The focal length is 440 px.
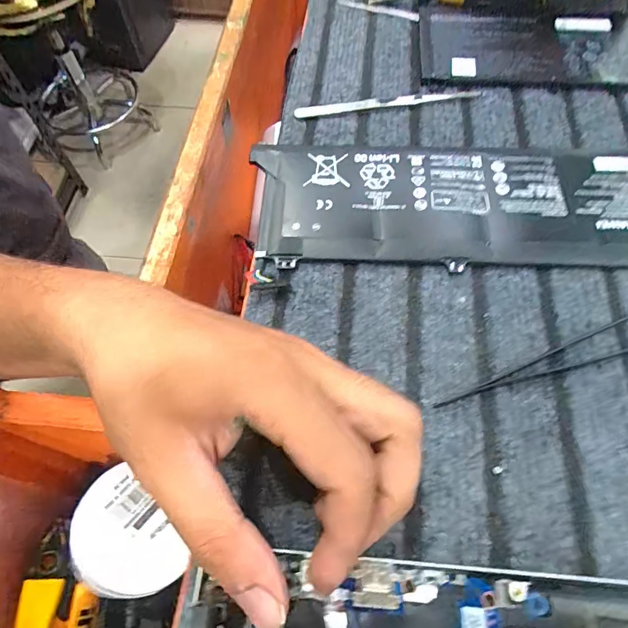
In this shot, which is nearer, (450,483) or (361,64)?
(450,483)

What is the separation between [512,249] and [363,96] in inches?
6.23

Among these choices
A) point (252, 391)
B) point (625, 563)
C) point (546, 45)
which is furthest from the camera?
point (546, 45)

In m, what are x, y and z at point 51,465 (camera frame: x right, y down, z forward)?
(-0.189, 0.109, 0.314)

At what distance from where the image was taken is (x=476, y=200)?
26.1cm

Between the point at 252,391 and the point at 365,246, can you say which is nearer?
the point at 252,391

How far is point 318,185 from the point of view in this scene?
269mm

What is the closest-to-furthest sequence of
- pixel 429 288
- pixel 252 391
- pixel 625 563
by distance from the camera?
pixel 252 391, pixel 625 563, pixel 429 288

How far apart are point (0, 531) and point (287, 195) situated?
0.275m

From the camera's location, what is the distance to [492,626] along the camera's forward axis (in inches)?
6.28

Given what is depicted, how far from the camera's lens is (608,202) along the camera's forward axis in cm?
25.8

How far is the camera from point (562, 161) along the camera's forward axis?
0.276 meters

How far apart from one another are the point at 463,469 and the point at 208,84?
0.315 metres

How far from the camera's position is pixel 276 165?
0.276 m

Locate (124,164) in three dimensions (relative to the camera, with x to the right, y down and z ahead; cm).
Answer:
(-62.0, -48.9, 142.5)

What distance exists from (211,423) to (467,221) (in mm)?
187

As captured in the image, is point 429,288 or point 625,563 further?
point 429,288

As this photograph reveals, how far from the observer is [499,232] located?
25.1 cm

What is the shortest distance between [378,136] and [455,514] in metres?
0.234

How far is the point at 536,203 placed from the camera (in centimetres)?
25.9

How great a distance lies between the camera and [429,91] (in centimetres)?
31.4

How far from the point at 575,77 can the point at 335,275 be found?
0.788 feet

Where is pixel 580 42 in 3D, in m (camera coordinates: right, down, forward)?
(0.201, -0.205, 0.329)
